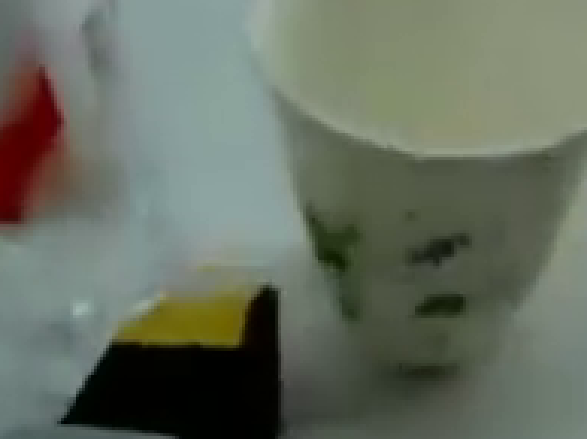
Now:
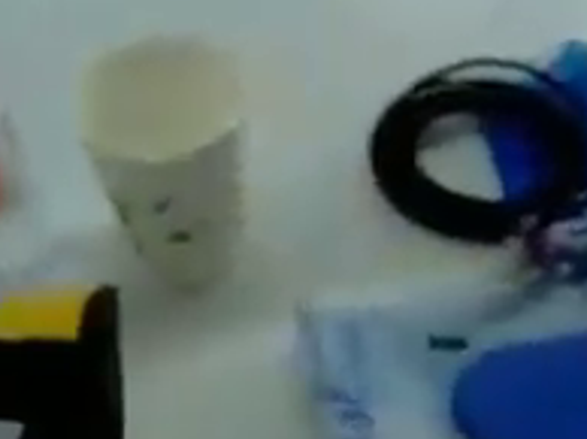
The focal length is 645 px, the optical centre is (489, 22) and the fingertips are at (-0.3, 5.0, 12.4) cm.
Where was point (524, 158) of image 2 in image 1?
out of view
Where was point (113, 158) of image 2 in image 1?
[336, 131]
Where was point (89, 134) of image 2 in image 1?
[289, 84]
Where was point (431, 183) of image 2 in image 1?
out of view
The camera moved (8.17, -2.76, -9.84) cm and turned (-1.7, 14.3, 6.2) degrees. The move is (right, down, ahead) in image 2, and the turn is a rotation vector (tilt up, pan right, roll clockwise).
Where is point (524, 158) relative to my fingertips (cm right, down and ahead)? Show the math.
In image 1: out of view, so can't triangulate
Depth by eye ≈ 31.4 cm
Right of the camera = (x − centre x) × depth ÷ focal length = (524 − 489) × 31.4 ÷ 645 = 1.7 cm
Down from the camera = (y − centre y) × depth ÷ focal length = (158 − 22) × 31.4 ÷ 645 = 6.6 cm
Offset = (right, down, depth) − fingertips = (1.7, 6.6, 31.4) − (-0.3, 5.0, 12.4) = (2.0, 1.6, 19.0) cm
Is that point where the fingertips would close? no
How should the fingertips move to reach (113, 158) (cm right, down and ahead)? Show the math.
In image 1: (336, 131)
Lens distortion: too large to triangulate
Depth by eye ≈ 18.1 cm
Right of the camera ≈ -12.3 cm
Down from the camera ≈ 4.4 cm
Offset = (right, down, depth) − fingertips = (-12.3, 4.4, 18.1) − (-0.3, 5.0, 12.4) = (-12.0, -0.6, 5.7) cm
Is that point where the fingertips would close? no
